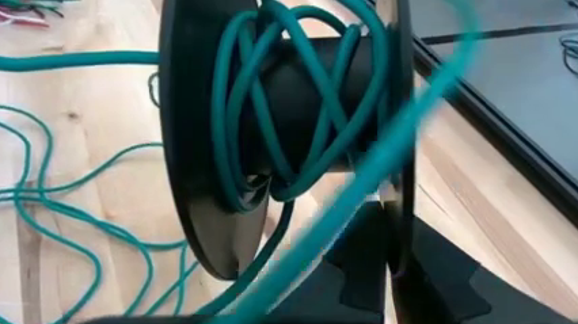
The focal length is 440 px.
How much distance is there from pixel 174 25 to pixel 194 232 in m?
0.041

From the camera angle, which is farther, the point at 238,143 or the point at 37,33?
the point at 37,33

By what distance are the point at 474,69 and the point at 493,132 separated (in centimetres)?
178.9

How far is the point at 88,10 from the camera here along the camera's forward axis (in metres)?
0.458

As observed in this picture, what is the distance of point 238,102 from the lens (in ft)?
0.324

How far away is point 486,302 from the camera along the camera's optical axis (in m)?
0.058

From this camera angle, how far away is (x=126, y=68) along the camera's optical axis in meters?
0.400

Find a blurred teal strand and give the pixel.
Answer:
(372, 174)

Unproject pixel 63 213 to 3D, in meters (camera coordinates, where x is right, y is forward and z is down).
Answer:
(-0.136, 0.287, 0.031)

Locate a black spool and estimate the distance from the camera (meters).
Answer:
(277, 92), 0.101 meters

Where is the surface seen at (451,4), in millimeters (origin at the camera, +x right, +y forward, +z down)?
(957, 2456, -931)

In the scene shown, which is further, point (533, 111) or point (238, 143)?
point (533, 111)

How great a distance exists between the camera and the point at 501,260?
0.959 feet

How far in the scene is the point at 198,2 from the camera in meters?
0.094

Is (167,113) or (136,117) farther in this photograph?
(136,117)

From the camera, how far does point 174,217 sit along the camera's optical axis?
29.4cm

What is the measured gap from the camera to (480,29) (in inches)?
90.29

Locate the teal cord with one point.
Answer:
(314,56)

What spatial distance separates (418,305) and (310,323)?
0.046 m
